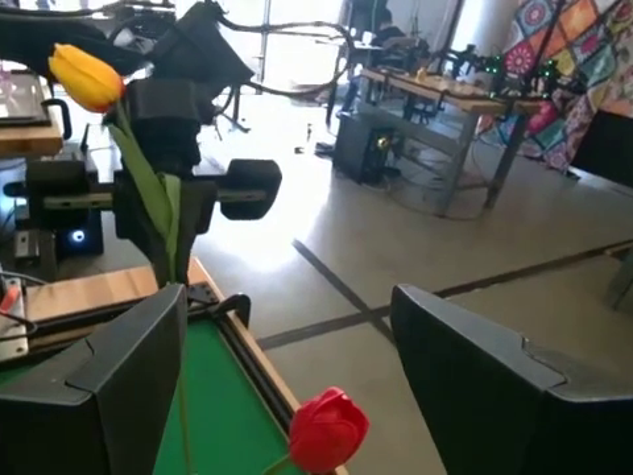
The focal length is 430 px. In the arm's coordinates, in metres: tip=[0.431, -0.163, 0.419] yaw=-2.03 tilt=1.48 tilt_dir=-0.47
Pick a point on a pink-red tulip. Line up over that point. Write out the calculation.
Pink-red tulip: pixel (327, 425)
Spot straight below the gripper: below the picture
Error right in the picture: about 0.033 m
Error up in the picture: about 0.051 m
Picture right, in the arm's axes = (cos(yaw), sin(yaw)) = (cos(-2.03), sin(-2.03)) = (-0.443, -0.896)
Picture up, in the arm's axes = (-sin(yaw), cos(yaw)) = (0.896, -0.443)
Move = error right * picture right + error up * picture up = 0.033 * (-0.443, -0.896) + 0.051 * (0.896, -0.443) = (0.031, -0.052) m
New position = tip + move = (0.431, -0.163) + (0.031, -0.052) = (0.462, -0.215) m
Distance to move = sqrt(0.031^2 + (-0.052)^2) = 0.061 m
Already lined up (within 0.02 m)? 0.061 >= 0.02, so no
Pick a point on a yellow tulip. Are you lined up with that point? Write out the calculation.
Yellow tulip: pixel (87, 75)
Spot straight below the gripper: below the picture
Error right in the picture: about -0.119 m
Error up in the picture: about 0.185 m
Picture right, in the arm's axes = (cos(yaw), sin(yaw)) = (cos(-2.03), sin(-2.03)) = (-0.443, -0.896)
Picture up, in the arm's axes = (-sin(yaw), cos(yaw)) = (0.896, -0.443)
Move = error right * picture right + error up * picture up = -0.119 * (-0.443, -0.896) + 0.185 * (0.896, -0.443) = (0.218, 0.025) m
New position = tip + move = (0.431, -0.163) + (0.218, 0.025) = (0.649, -0.138) m
Distance to move = sqrt(0.218^2 + 0.025^2) = 0.219 m
Lined up (within 0.02 m)? 0.219 >= 0.02, so no
